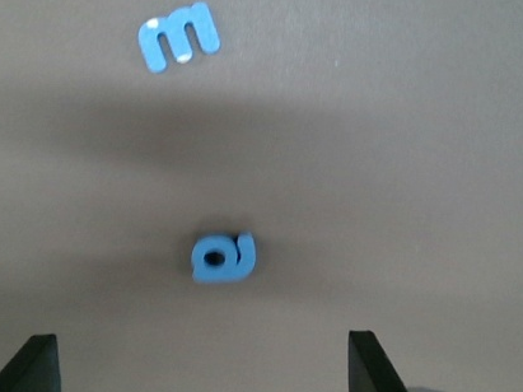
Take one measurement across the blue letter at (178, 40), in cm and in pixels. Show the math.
Actual size ≈ 2.2 cm
Edge pixels: (170, 15), (186, 61)
Apparent size = √((186 - 170)² + (61 - 15)²) = 49 px
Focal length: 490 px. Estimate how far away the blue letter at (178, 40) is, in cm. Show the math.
Depth = focal length · actual size / apparent size = 490 · 2.2 / 49 = 22.0 cm
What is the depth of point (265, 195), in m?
0.254
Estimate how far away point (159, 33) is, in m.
0.231
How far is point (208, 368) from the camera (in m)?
0.272
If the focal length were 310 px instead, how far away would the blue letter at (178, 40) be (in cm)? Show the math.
Depth = focal length · actual size / apparent size = 310 · 2.2 / 49 = 13.9 cm
